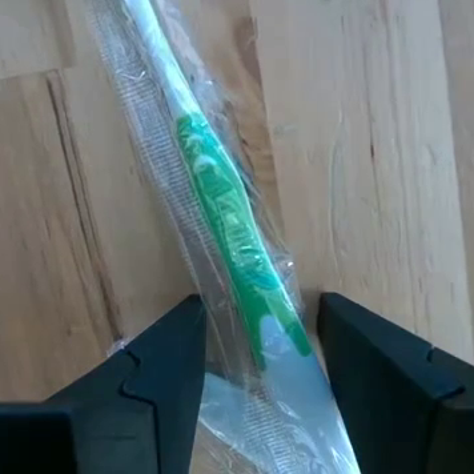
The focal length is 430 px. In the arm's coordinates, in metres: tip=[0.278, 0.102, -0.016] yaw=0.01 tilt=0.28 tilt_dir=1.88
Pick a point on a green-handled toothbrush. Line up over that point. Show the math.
Green-handled toothbrush: at (228, 242)
Spot straight below the gripper: (271, 307)
Error right in the picture ≈ -0.010 m
Error up in the picture ≈ 0.017 m
Picture right, in the arm's axes = (cos(yaw), sin(yaw)) = (cos(0.01), sin(0.01)) = (1.000, 0.010)
Picture up, in the arm's axes = (-sin(yaw), cos(yaw)) = (-0.010, 1.000)
Move = error right · picture right + error up · picture up = -0.010 · (1.000, 0.010) + 0.017 · (-0.010, 1.000) = (-0.010, 0.017) m
Goal = tip + move = (0.278, 0.102) + (-0.010, 0.017) = (0.268, 0.119) m
Distance to move = √((-0.010)² + 0.017²) = 0.01972 m
Already lined up (within 0.02 m)? 0.01972 < 0.02, so yes
